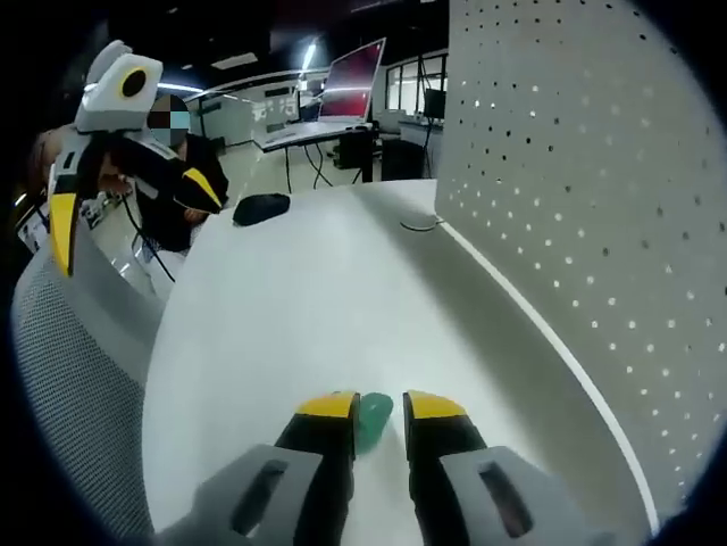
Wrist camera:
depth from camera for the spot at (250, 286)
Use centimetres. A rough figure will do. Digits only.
23
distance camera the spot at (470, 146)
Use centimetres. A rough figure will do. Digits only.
23
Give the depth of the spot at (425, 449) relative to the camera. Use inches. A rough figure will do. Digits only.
2
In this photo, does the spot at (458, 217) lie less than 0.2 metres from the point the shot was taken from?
No
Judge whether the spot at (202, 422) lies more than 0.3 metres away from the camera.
No
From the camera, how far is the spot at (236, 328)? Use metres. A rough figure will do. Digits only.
0.19
